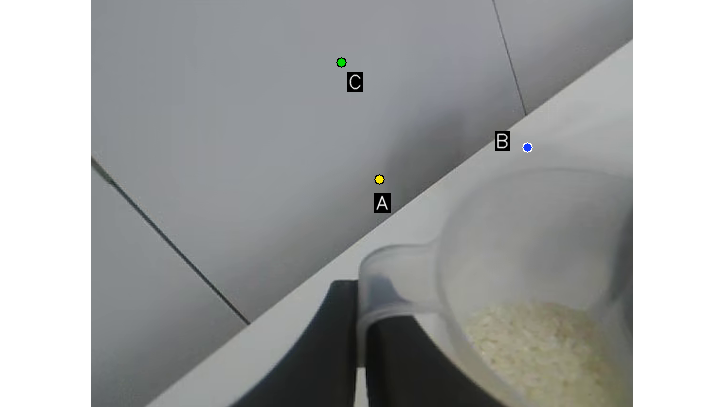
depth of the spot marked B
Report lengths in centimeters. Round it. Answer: 45 cm
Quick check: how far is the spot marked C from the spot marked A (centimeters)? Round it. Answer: 13 cm
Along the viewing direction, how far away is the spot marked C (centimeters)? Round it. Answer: 43 cm
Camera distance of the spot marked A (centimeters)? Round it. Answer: 50 cm
